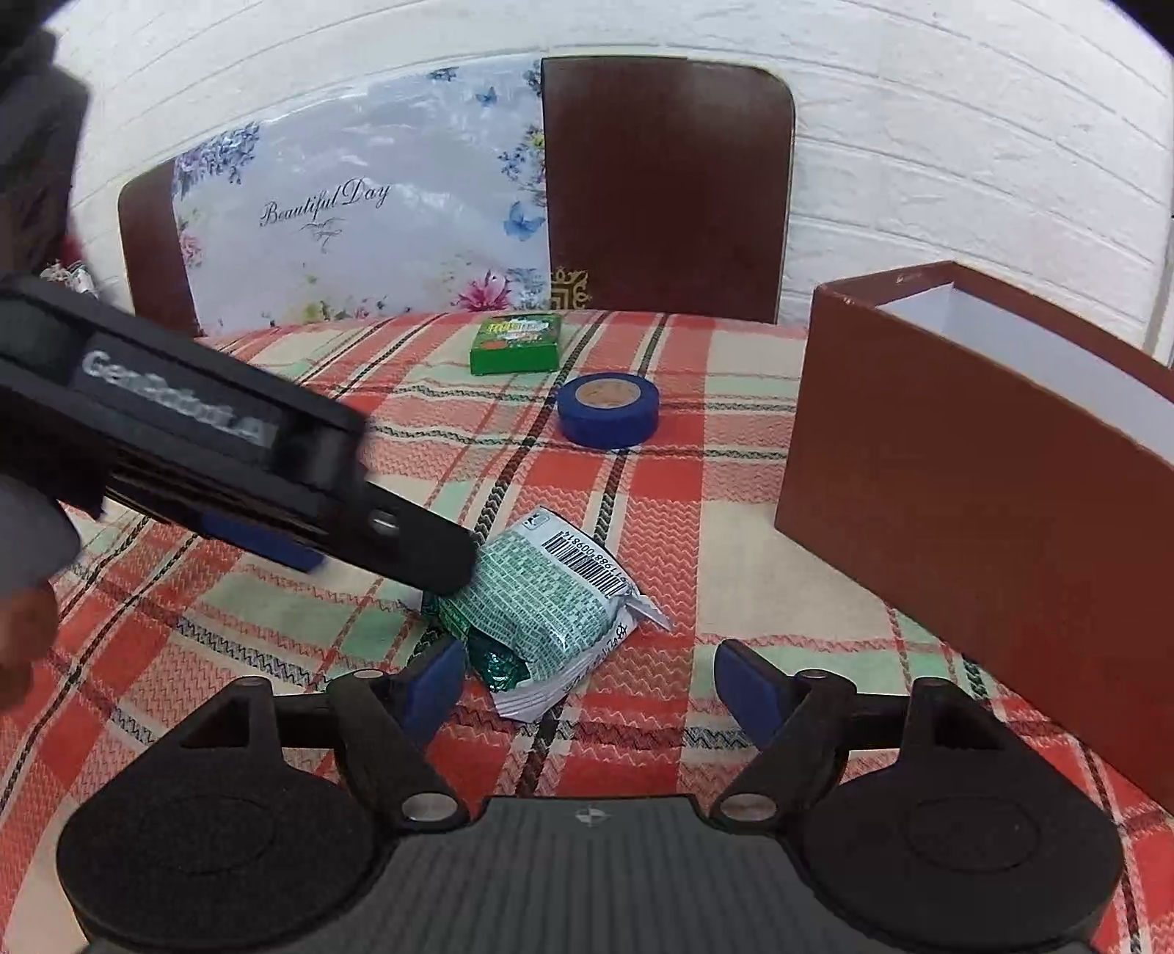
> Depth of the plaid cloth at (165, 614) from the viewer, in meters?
around 0.17 m
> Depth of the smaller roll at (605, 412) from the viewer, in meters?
around 0.27 m
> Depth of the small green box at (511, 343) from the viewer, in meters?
around 0.33 m
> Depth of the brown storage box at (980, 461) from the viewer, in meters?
around 0.13 m
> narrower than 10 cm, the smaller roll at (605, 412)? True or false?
true
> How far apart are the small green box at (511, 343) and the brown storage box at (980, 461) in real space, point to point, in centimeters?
around 28 cm
